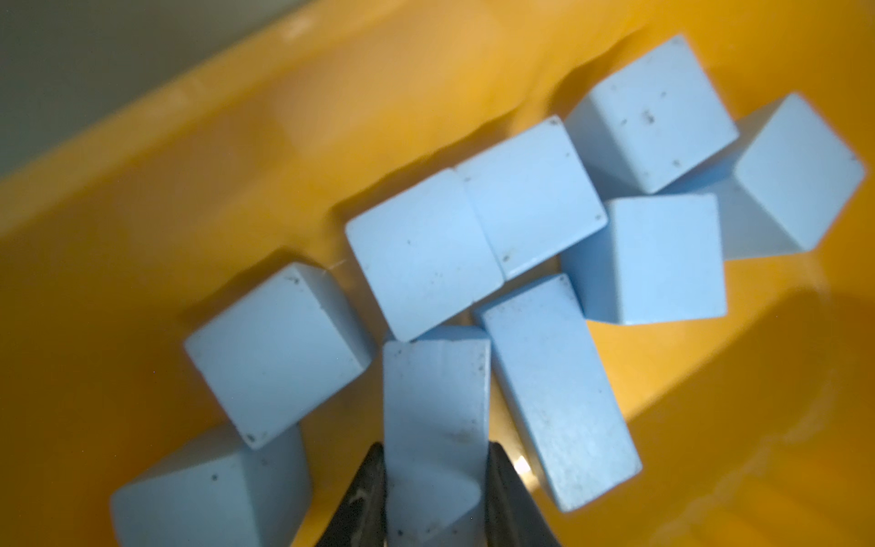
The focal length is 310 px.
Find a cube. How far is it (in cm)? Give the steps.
Position in the image: (287, 346)
Opposite edges: (243, 297), (320, 403)
Span in the image = √((320 − 243)² + (403 − 297)²) = 131 px
True span ≈ 2.8 cm
Distance from the camera = focal length × true span ÷ span in the image = 310 × 2.8 ÷ 131 = 6.6 cm
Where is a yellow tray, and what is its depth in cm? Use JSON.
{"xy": [220, 181], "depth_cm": 5.4}
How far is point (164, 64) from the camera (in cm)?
9.3
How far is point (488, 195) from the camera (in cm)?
7.4
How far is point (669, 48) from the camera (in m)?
0.079
